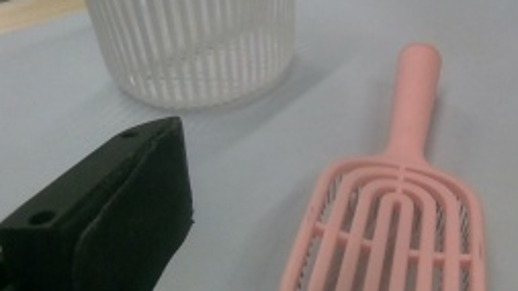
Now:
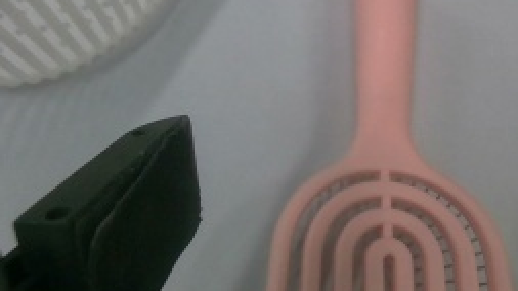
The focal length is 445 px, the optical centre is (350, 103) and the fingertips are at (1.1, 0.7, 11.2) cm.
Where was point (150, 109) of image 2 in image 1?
[242, 139]
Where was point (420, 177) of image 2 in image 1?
[428, 172]
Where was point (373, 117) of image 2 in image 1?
[398, 139]
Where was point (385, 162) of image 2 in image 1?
[404, 163]
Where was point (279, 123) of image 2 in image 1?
[333, 155]
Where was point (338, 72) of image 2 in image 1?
[380, 134]
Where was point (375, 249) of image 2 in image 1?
[388, 197]
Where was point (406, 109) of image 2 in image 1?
[423, 141]
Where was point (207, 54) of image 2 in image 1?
[289, 115]
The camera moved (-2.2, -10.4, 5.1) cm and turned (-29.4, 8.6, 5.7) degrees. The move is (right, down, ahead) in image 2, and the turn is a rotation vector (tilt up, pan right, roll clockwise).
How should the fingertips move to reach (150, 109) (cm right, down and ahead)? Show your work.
Same point in image 1: (242, 139)
Lens distortion: small
With the camera's turn undone = (242, 139) rotated by (29.4, -8.6, -5.7) degrees = (145, -90)
Parallax in y = -90 - 109 = -199 px
Pixels from centre = -90 - 103 = -193 px
Depth = (focal length * move down - pixels from centre * move ahead) / parallax = (445 * (-10.4) - (-193) * 5.1) / (-199) = (-4628 - (-984.3)) / (-199) = -3643.7 / (-199) = 18.3 cm
Right of the camera = (x - centre x) * depth / focal length = (150 - 350) * 18.3 / 445 = -8.2 cm
Down from the camera = (y - centre y) * depth / focal length = (109 - 103) * 18.3 / 445 = 0.2 cm
Offset = (right, down, depth) - fingertips = (-8.2, 0.2, 18.3) - (1.1, 0.7, 11.2) = (-9.3, -0.5, 7.1) cm
Between the fingers? no
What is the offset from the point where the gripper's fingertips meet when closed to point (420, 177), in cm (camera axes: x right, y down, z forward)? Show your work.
Same point in image 1: (428, 172)
Lens distortion: small
With the camera's turn undone = (428, 172) rotated by (29.4, -8.6, -5.7) degrees = (356, -69)
Parallax in y = -69 - 177 = -246 px
Pixels from centre = -69 - 103 = -172 px
Depth = (focal length * move down - pixels from centre * move ahead) / parallax = (445 * (-10.4) - (-172) * 5.1) / (-246) = (-4628 - (-877.2)) / (-246) = -3750.8 / (-246) = 15.2 cm
Right of the camera = (x - centre x) * depth / focal length = (420 - 350) * 15.2 / 445 = 2.4 cm
Down from the camera = (y - centre y) * depth / focal length = (177 - 103) * 15.2 / 445 = 2.5 cm
Offset = (right, down, depth) - fingertips = (2.4, 2.5, 15.2) - (1.1, 0.7, 11.2) = (1.3, 1.8, 4.0) cm
Between the fingers? no
